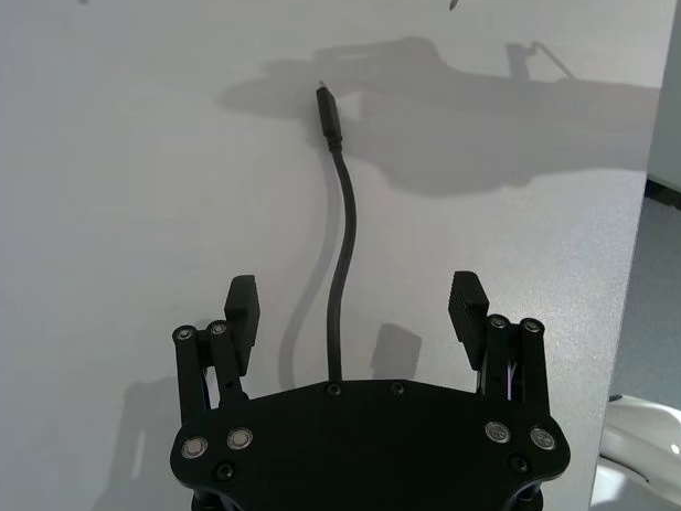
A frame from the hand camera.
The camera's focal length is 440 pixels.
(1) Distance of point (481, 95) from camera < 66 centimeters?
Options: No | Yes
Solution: Yes
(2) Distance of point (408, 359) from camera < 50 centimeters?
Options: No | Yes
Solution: Yes
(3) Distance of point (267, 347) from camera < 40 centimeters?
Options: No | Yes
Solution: Yes
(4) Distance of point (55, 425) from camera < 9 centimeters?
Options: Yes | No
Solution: No
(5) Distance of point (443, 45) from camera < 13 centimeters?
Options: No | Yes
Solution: No
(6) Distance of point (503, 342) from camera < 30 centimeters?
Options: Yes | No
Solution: Yes
